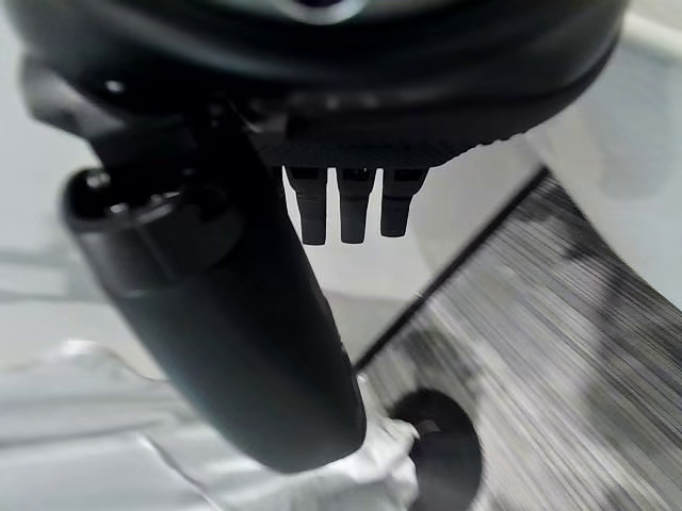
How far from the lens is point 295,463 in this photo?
0.327 feet

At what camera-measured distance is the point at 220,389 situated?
7.8cm

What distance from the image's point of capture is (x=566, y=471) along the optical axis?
22.71 inches

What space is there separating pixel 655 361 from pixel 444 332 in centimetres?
37.8

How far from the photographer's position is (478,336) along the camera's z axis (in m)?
0.75

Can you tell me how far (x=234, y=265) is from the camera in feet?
0.21

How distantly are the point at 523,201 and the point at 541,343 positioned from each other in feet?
1.08

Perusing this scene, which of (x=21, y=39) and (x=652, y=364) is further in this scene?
(x=652, y=364)

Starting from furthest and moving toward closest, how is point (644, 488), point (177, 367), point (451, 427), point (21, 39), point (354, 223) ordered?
point (451, 427)
point (644, 488)
point (354, 223)
point (177, 367)
point (21, 39)

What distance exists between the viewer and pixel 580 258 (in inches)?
26.29

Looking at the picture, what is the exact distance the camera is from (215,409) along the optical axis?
0.08m

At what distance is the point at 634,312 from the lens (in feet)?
1.91

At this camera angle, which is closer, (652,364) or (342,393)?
(342,393)

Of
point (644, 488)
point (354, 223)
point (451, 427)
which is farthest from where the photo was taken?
point (451, 427)

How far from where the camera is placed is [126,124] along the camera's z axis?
0.167ft

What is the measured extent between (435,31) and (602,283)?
773mm

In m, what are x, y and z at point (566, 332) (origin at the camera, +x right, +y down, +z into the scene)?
(0.453, 0.133, 0.645)

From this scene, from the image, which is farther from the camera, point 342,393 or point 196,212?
point 342,393

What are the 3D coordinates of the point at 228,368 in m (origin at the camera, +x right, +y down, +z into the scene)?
(-0.026, 0.024, 0.074)

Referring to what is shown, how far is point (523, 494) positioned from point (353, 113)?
797 mm

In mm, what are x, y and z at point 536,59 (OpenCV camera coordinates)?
(31, -33, 51)

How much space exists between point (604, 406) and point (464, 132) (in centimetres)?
72.9

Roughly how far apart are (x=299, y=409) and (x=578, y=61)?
9.6 centimetres
